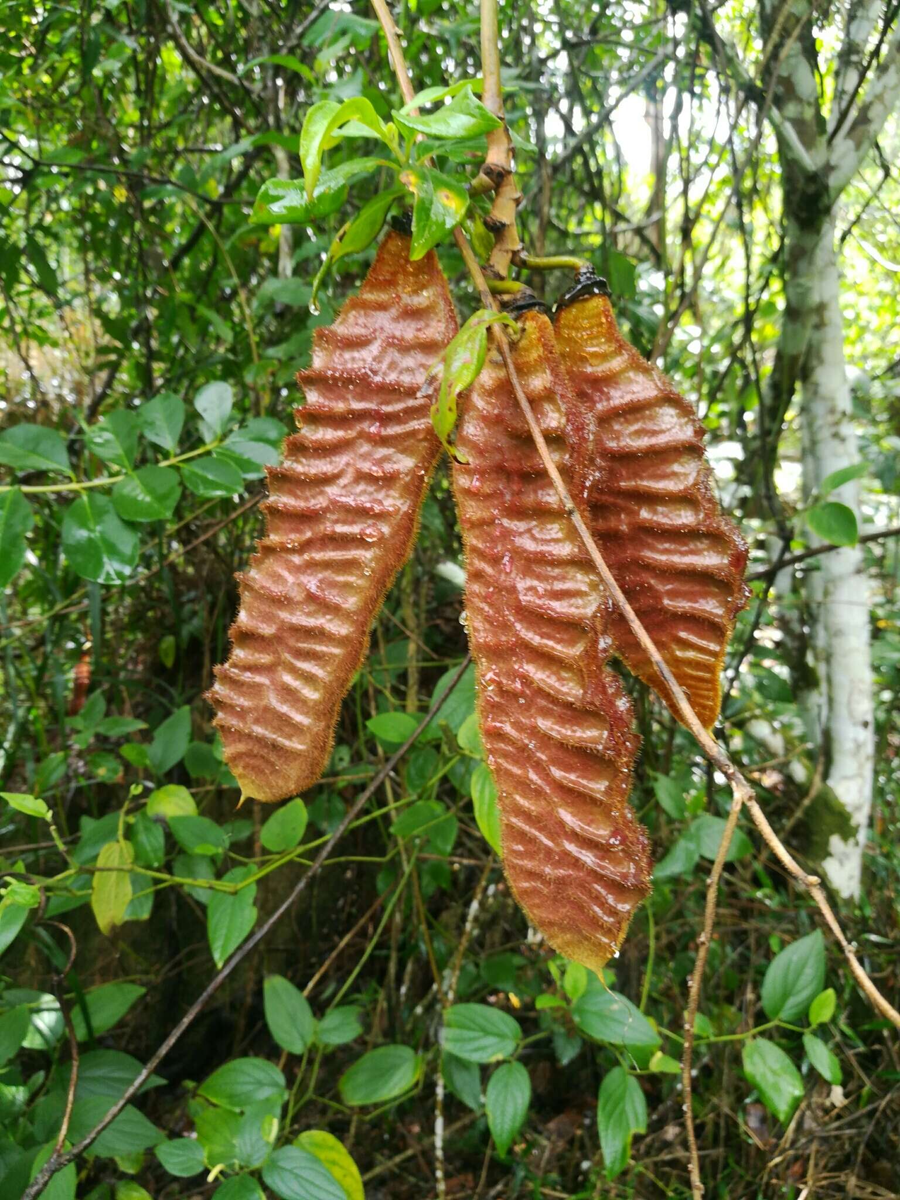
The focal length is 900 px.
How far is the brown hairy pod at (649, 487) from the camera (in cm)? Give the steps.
Edge pixels: (591, 296), (669, 703)
Real size ≈ 10.2 cm
Size in the image = √((669 - 591)² + (703 - 296)²) = 414 px
Distance from the camera = focal length · real size / size in the image = 900 · 10.2 / 414 = 22.2 cm
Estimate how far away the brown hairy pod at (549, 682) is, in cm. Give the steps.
Edge pixels: (495, 346), (595, 968)
Real size ≈ 13.4 cm
Size in the image = √((595 - 495)² + (968 - 346)²) = 630 px
Distance from the camera = focal length · real size / size in the image = 900 · 13.4 / 630 = 19.1 cm
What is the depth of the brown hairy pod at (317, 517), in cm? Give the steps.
Edge pixels: (406, 235), (245, 796)
Real size ≈ 13.9 cm
Size in the image = √((406 - 245)² + (796 - 235)²) = 584 px
Distance from the camera = focal length · real size / size in the image = 900 · 13.9 / 584 = 21.4 cm
